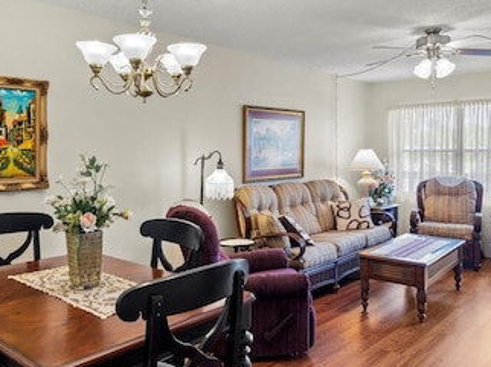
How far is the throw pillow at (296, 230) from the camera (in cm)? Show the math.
Edge pixels: (280, 215), (309, 245)
Real size: about 39.2 cm
Size in pixels = sqrt((309 - 280)^2 + (245 - 215)^2) = 42 px
Focal length: about 480 px
Depth = focal length * real size / size in pixels = 480 * 39.2 / 42 = 448.0 cm
